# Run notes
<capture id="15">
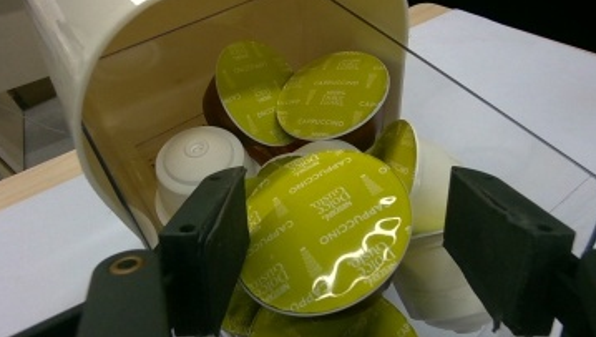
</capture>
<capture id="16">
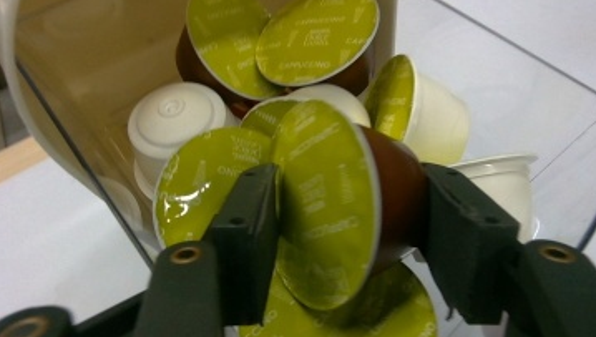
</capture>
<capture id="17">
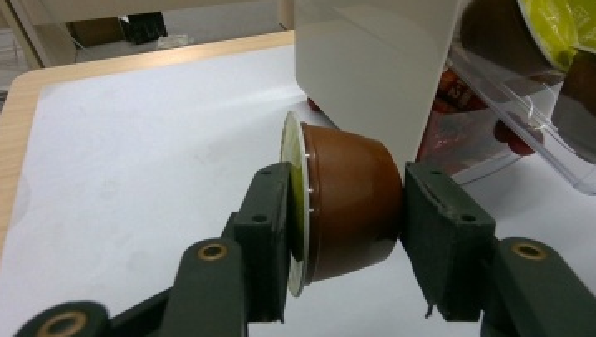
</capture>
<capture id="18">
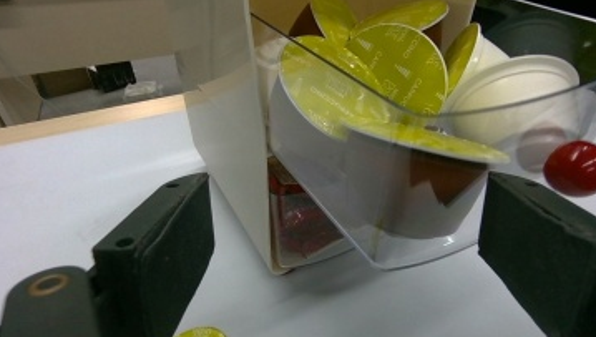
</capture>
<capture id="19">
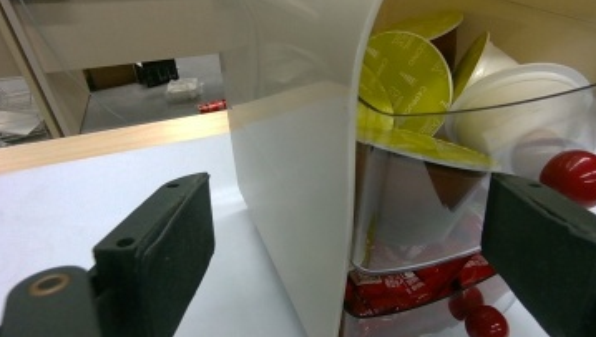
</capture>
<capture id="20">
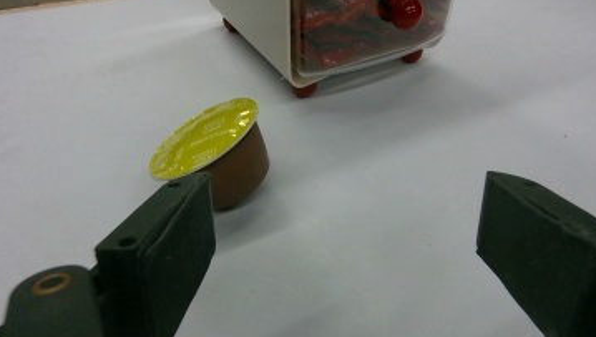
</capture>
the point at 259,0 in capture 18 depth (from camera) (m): 0.25
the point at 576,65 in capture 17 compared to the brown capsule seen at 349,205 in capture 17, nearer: brown capsule seen at 349,205 in capture 17
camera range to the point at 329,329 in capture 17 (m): 0.18
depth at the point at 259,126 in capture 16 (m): 0.11
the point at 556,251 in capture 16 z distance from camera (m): 0.06
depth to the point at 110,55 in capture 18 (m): 1.47
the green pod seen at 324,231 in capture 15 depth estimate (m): 0.09
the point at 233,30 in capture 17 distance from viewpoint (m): 2.12
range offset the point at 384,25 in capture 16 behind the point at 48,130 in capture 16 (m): 0.05
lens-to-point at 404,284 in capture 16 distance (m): 0.09
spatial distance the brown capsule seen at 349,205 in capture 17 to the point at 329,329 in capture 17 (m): 0.11
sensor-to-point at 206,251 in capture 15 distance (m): 0.07
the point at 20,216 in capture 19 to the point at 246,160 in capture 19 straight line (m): 0.20
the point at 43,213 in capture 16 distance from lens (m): 0.32
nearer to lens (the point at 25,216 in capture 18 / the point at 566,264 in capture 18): point at 566,264 in capture 18
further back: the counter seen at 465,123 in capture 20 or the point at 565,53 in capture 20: point at 565,53 in capture 20
